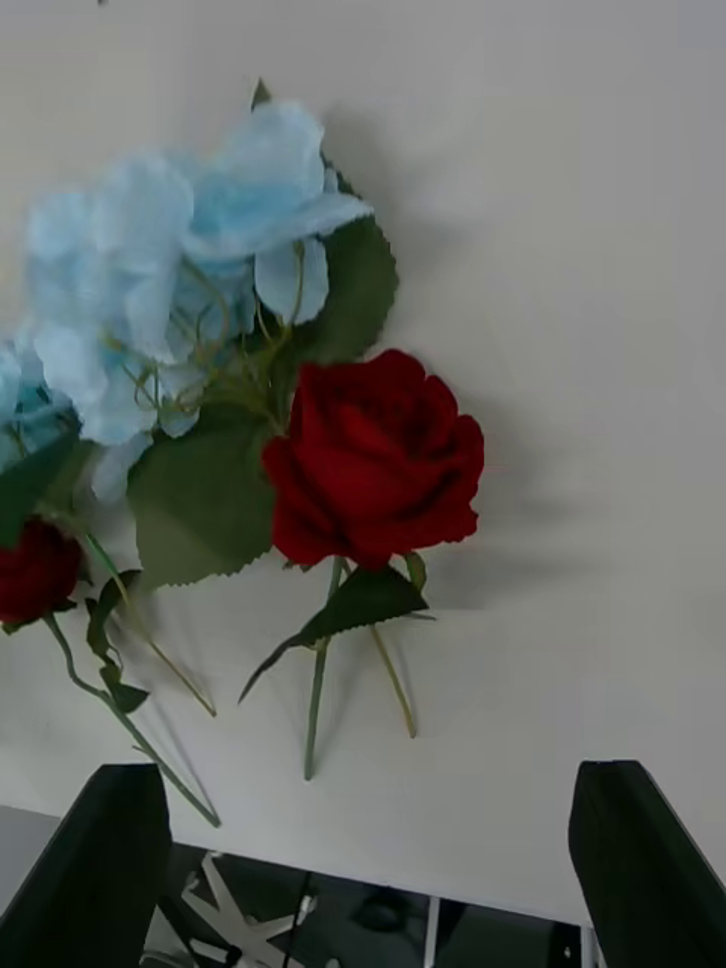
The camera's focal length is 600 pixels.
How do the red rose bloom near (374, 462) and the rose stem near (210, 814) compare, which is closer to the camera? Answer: red rose bloom
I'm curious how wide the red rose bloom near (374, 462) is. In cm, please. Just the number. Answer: 8.0
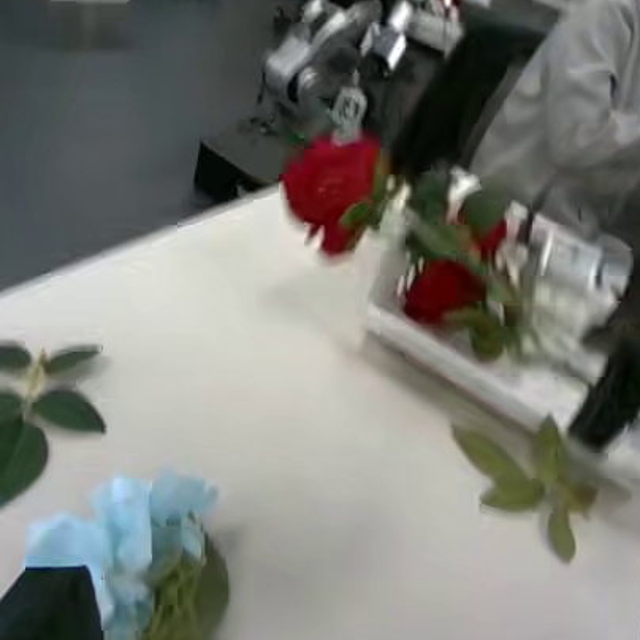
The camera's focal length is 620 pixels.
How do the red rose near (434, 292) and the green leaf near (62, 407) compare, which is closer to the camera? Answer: green leaf
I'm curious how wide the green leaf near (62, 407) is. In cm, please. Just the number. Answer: 3.1
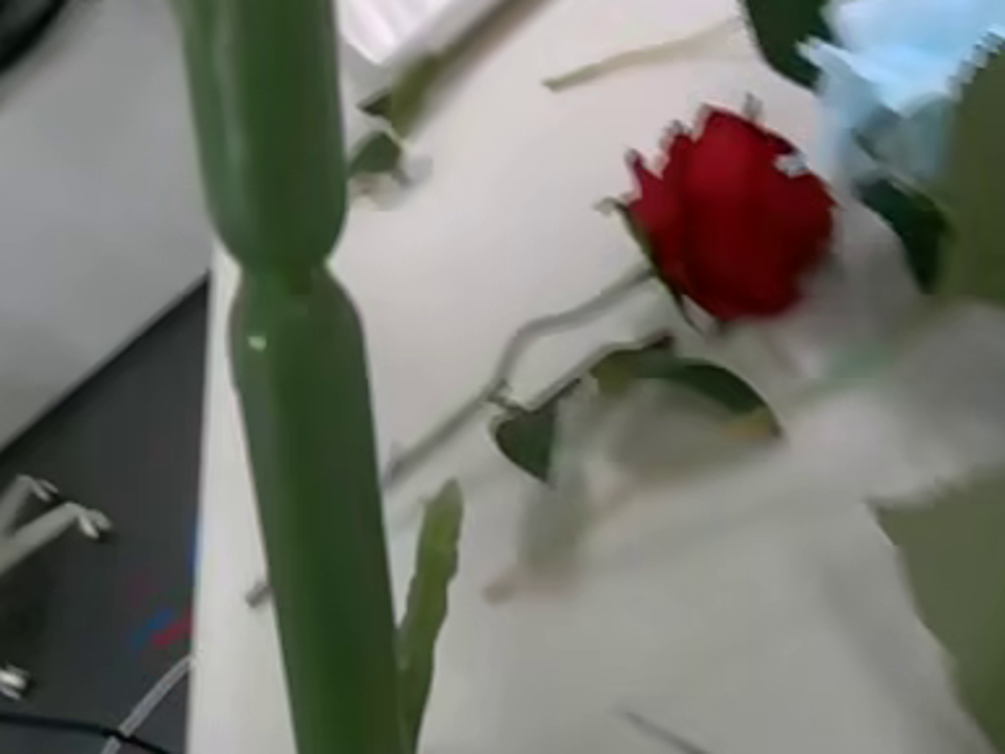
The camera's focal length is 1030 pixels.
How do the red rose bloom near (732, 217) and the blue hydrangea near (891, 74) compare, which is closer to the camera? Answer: blue hydrangea
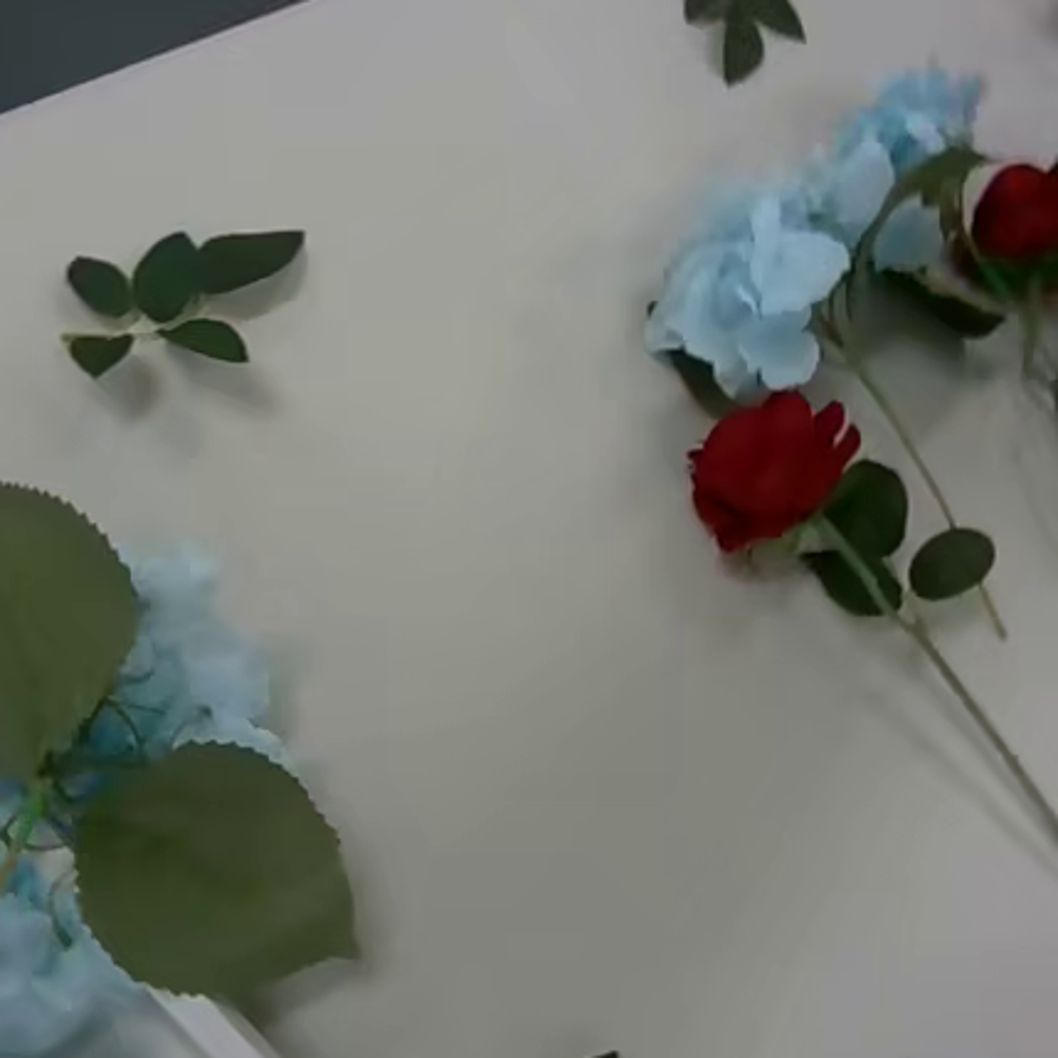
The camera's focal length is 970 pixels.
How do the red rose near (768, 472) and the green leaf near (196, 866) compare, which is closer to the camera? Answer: green leaf
